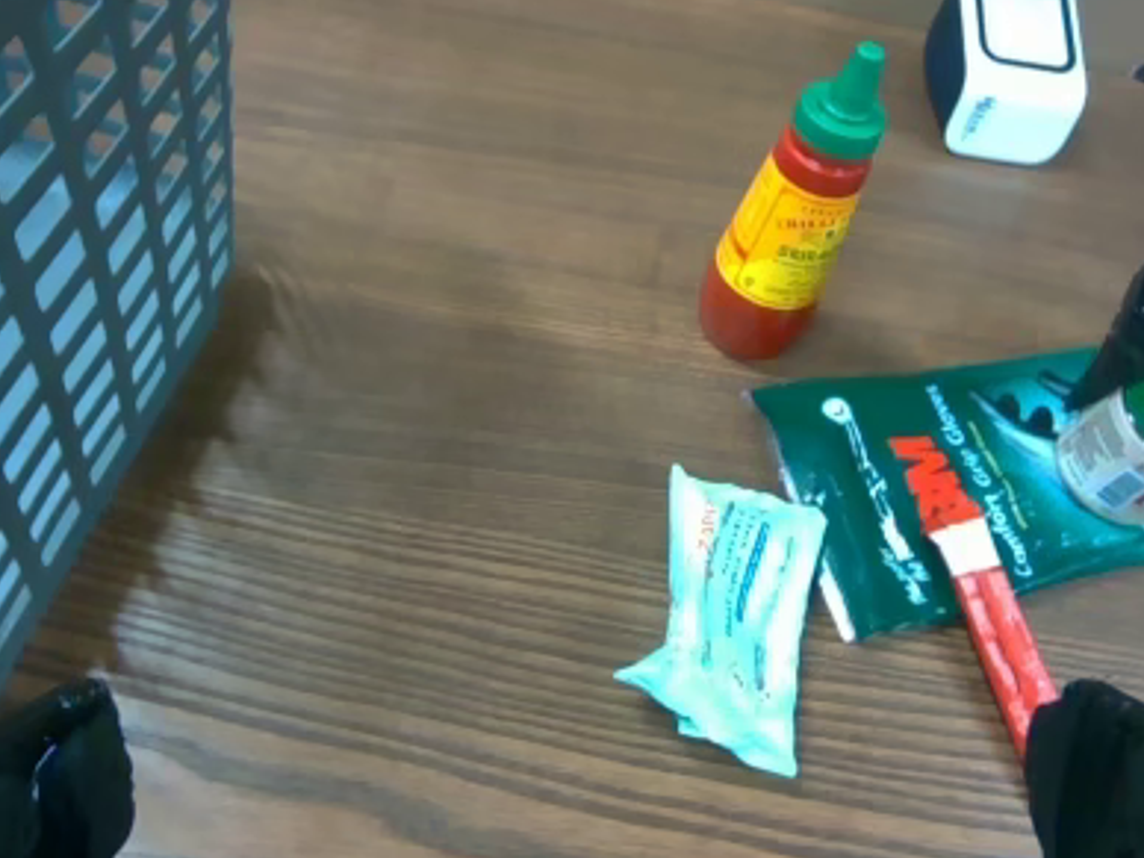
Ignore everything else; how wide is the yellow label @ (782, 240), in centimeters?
approximately 5.2 cm

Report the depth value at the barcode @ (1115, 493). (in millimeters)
approximately 480 mm

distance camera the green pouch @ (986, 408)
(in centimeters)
approximately 52.2 cm

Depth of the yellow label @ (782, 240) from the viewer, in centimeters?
approximately 46.2 cm

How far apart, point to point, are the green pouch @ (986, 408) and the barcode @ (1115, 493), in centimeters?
approximately 7.7 cm

